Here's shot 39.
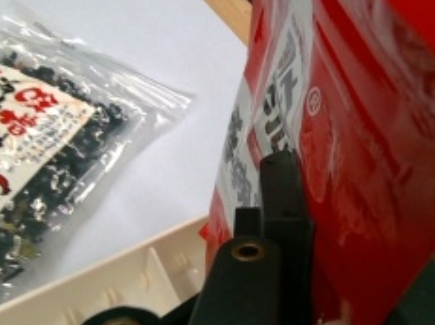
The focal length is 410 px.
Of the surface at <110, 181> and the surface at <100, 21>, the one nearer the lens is the surface at <110, 181>.
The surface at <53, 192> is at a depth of 29.9 cm.
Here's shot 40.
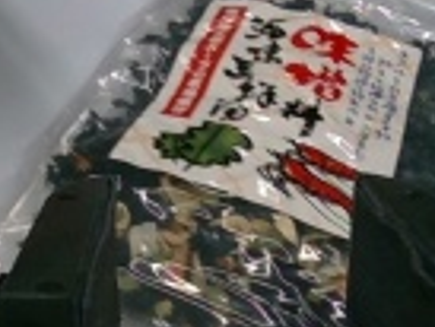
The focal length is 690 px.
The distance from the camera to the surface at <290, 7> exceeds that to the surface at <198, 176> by 8.7 cm.
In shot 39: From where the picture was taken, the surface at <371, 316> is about 6.0 cm away.
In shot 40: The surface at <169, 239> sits 23.3 cm from the camera.
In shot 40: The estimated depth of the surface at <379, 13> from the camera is 34.3 cm.
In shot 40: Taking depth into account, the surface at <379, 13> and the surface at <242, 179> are 14.0 cm apart.
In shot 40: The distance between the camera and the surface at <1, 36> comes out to 33.6 cm.
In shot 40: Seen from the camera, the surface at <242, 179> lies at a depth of 25.0 cm.
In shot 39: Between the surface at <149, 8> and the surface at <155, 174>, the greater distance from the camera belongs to the surface at <149, 8>.
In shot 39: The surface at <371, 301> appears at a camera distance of 6.0 cm.
